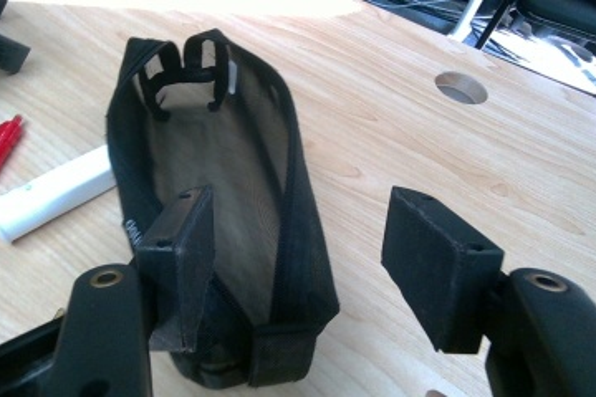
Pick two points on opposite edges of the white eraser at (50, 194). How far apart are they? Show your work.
Physical size ≈ 2.4 cm
Edges: (42, 176), (60, 215)
Size in the image = √((60 - 42)² + (215 - 176)²) = 43 px
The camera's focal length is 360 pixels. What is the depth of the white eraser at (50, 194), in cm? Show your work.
Distance = focal length · physical size / size in the image = 360 · 2.4 / 43 = 20.1 cm
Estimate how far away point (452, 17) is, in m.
1.74
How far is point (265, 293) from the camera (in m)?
0.20
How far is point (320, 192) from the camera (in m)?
0.24
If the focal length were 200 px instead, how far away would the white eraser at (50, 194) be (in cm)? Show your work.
Distance = focal length · physical size / size in the image = 200 · 2.4 / 43 = 11.2 cm
